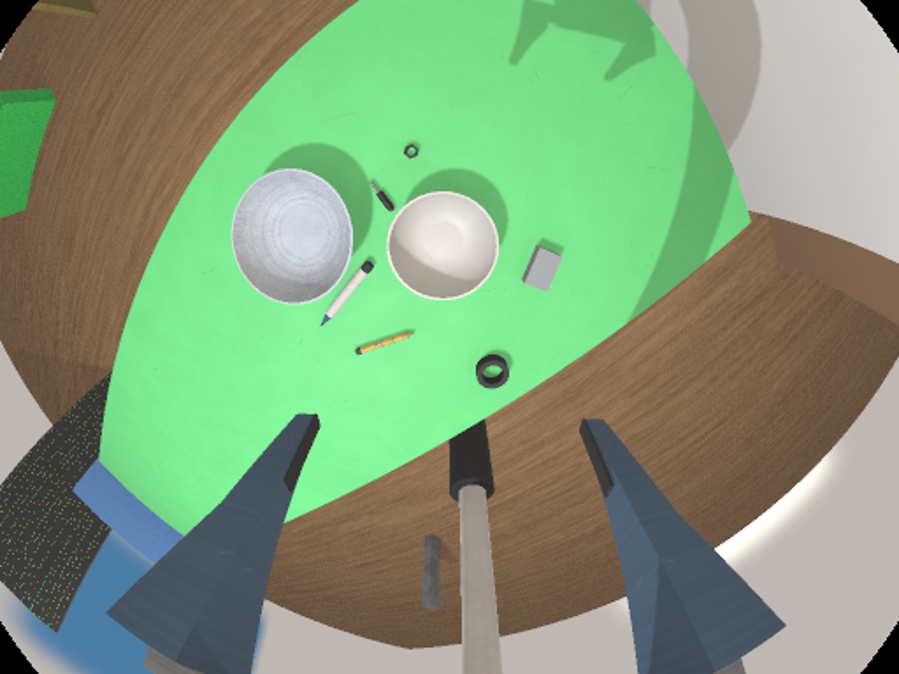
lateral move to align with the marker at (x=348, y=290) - 13.9cm to the left
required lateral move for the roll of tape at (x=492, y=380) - right
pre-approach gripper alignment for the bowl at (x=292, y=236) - 21.6cm to the left and 1.0cm up
